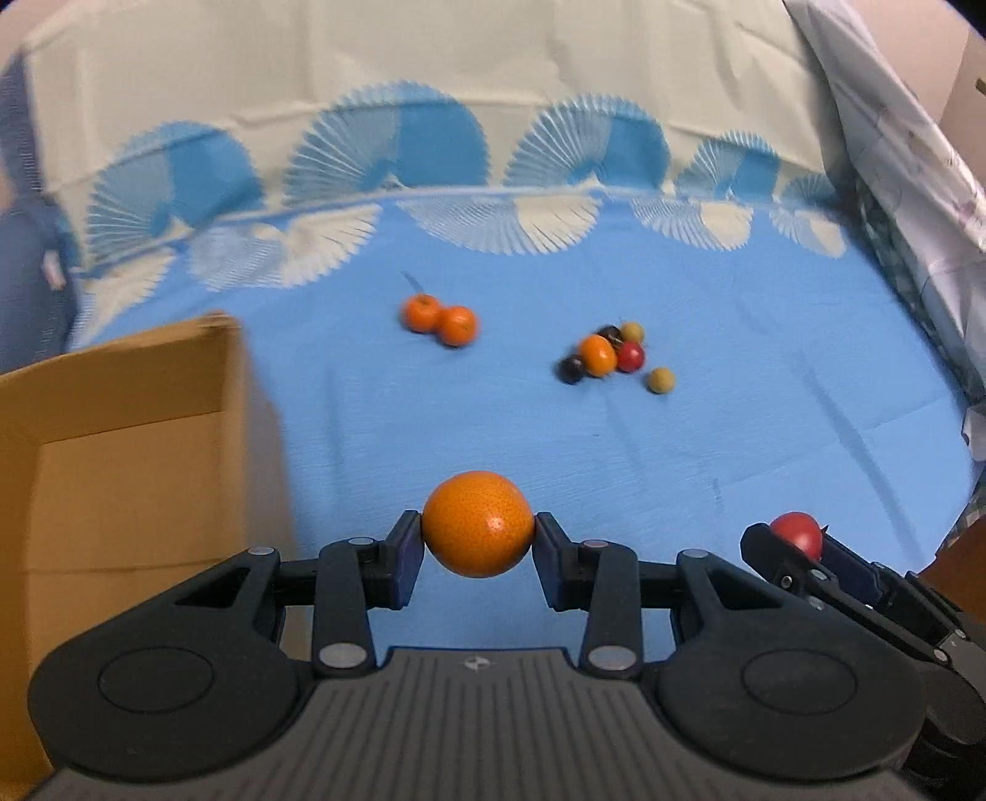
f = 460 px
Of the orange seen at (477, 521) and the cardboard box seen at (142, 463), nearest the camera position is the orange.
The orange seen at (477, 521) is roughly 0.033 metres across.
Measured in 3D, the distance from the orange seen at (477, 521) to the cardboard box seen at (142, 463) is 0.339 metres.
